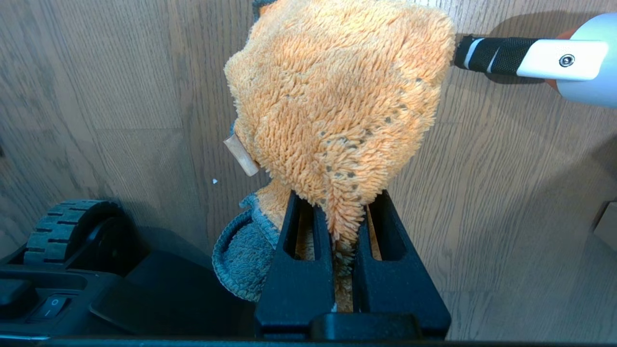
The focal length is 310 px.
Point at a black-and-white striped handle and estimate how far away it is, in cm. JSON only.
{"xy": [487, 54], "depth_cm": 29.8}
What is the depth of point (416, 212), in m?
0.47
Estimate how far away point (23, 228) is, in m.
0.51
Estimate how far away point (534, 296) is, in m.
0.54
